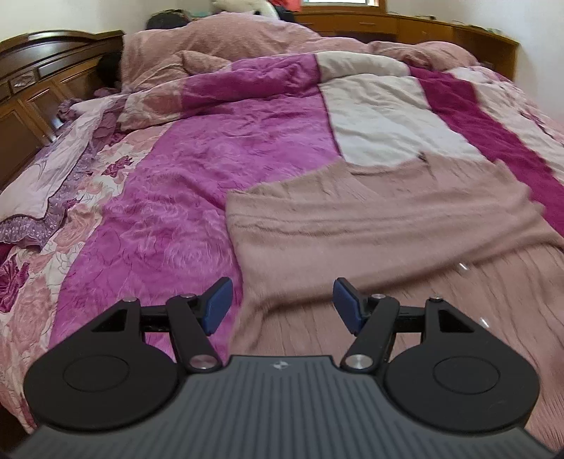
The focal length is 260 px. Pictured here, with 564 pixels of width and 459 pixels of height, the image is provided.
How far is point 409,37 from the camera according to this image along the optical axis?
177.9 cm

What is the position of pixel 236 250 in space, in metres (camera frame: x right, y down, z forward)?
(-0.046, 0.028, 0.262)

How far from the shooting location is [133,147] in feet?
1.911

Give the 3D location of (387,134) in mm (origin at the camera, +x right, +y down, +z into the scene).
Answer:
(196, -163, 449)

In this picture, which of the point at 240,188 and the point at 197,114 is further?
the point at 197,114

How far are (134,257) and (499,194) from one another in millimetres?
521

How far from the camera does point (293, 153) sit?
0.444 metres

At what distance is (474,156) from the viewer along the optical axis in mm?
382

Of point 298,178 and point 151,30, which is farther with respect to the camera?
point 151,30

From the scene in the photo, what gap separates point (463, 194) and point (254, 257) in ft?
0.932

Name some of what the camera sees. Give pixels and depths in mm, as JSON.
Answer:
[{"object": "dusty-pink knitted garment", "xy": [370, 226], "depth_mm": 284}]

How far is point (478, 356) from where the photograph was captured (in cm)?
5.0

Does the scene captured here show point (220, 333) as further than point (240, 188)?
No

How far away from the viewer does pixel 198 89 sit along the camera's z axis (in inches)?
24.54

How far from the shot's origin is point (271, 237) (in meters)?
0.274

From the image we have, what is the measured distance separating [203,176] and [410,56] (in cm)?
75.9

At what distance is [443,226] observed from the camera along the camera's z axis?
258 millimetres

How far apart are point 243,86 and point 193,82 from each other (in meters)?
0.141
